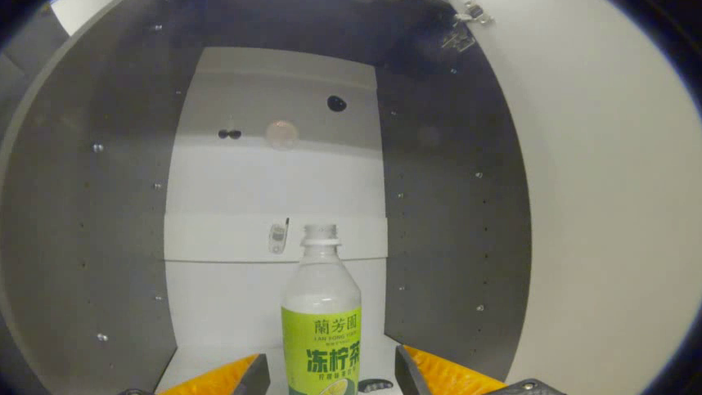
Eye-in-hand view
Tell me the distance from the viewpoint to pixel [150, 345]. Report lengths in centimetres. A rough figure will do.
18 centimetres
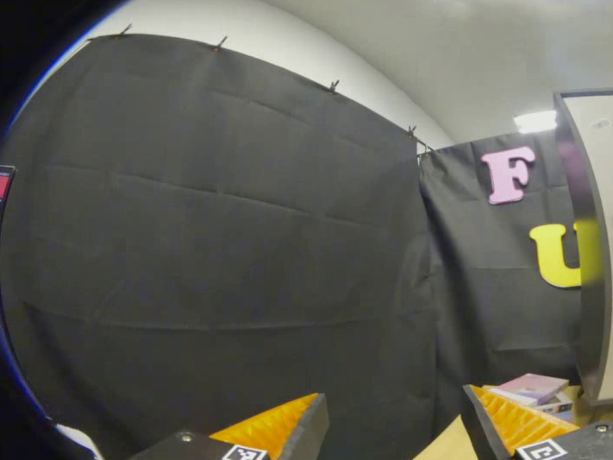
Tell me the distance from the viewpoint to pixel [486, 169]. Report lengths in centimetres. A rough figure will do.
116 centimetres
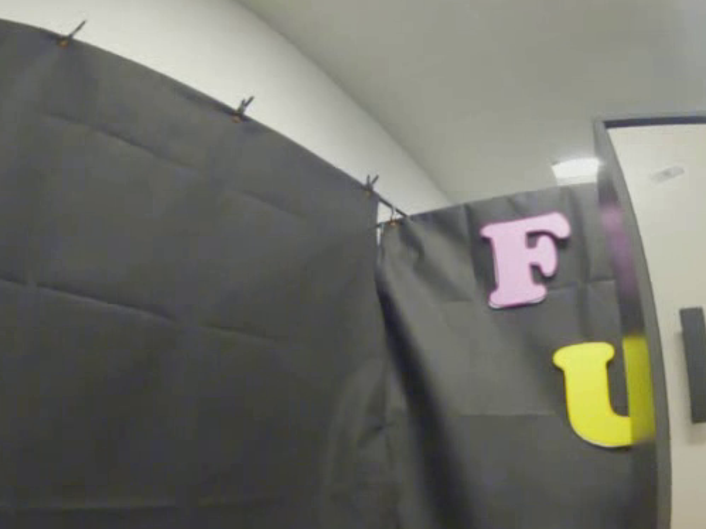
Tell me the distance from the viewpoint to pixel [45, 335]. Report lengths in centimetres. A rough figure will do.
59 centimetres
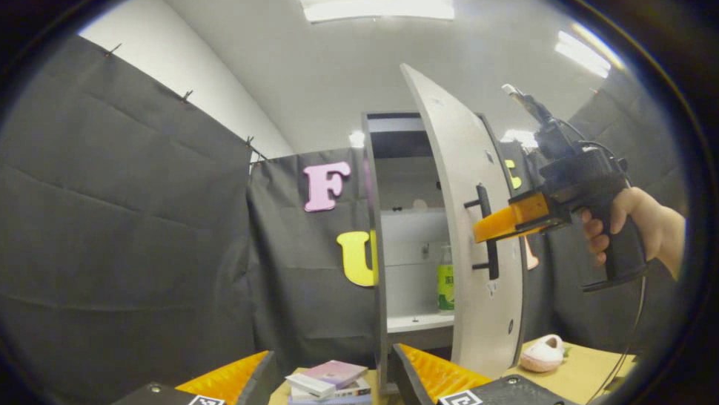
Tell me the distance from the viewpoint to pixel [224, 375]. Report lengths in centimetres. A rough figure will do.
7 centimetres
